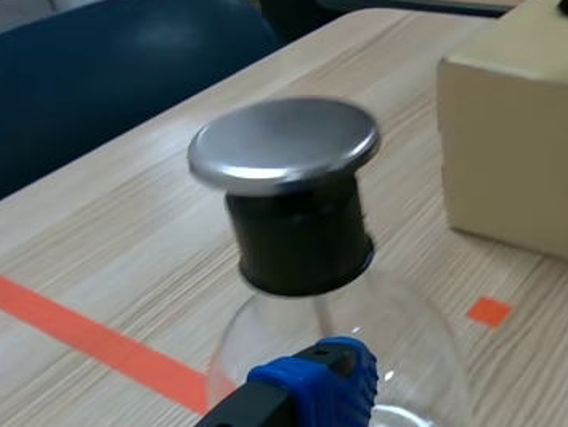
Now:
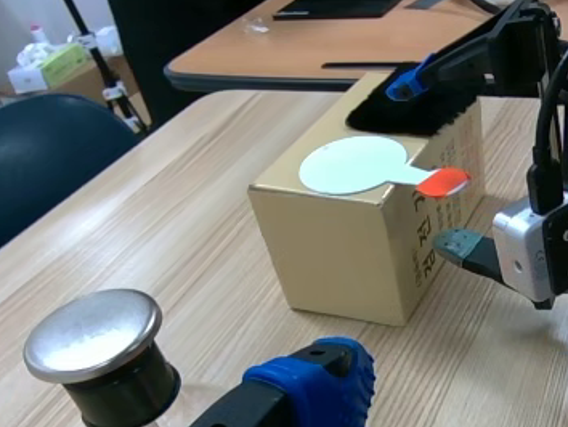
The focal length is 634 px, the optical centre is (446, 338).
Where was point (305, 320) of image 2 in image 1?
[467, 243]
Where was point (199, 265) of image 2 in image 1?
hidden
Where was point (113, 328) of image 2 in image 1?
[314, 133]
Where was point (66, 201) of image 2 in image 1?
[200, 94]
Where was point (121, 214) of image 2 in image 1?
hidden
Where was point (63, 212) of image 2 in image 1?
[196, 104]
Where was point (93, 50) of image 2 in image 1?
out of view
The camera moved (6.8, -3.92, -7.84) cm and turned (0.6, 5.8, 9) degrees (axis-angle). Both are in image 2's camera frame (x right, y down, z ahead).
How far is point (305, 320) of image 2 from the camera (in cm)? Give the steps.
Match in image 1: (467, 243)
Lens distortion: small
With the camera's turn undone = (467, 243) rotated by (-0.6, -5.8, -9) degrees = (388, 252)
Shift in x = 388 - 305 = 83 px
Pixels from centre = 388 - 446 = -58 px
Depth = (focal length × move right - pixels from centre × move ahead) / shift = (634 × 6.8 - (-58) × (-7.84)) / 83 = (4311.2 - 454.72) / 83 = 3856.48 / 83 = 46.5 cm
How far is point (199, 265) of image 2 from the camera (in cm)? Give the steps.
Match in image 1: hidden, so can't triangulate
Estimated depth ≈ 52.7 cm
